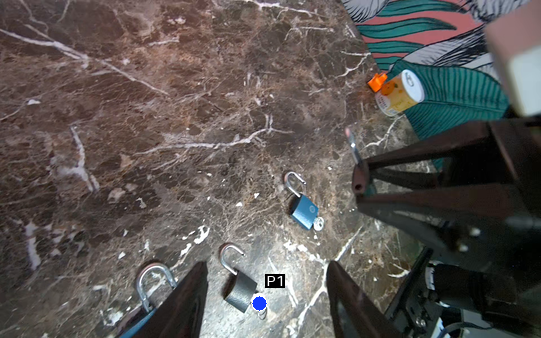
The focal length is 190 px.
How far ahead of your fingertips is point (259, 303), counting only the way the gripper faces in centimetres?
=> 7.3 cm
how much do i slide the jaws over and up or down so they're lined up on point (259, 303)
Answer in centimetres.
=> Left 0.5 cm, down 15.8 cm
